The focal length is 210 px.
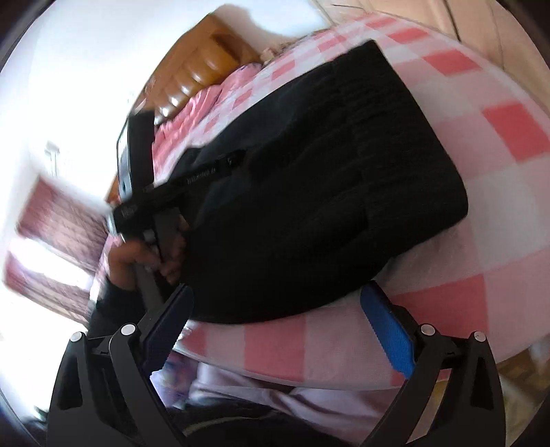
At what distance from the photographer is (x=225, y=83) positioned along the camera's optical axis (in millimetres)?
1229

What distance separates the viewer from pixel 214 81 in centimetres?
134.6

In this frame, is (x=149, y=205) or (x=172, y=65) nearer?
(x=149, y=205)

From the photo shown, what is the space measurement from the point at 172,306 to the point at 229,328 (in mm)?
98

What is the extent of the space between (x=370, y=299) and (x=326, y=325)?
0.122 ft

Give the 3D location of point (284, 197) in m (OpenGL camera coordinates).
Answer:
(0.006, 0.024, -0.160)

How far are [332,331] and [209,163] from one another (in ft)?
0.575

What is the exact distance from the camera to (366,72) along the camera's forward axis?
4.69 inches

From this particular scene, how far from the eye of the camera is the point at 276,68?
0.368m

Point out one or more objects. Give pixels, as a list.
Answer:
- pants (327,179)

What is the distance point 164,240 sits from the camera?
20.5 centimetres

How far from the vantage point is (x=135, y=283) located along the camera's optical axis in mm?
193

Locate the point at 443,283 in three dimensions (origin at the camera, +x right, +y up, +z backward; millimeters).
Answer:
(88, -29, -85)

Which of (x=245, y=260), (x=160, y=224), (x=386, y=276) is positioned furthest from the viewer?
(x=160, y=224)

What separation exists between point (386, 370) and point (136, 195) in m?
0.223

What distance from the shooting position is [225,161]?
0.617 ft

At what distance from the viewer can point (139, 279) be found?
0.615 ft

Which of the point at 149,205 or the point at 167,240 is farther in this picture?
the point at 167,240
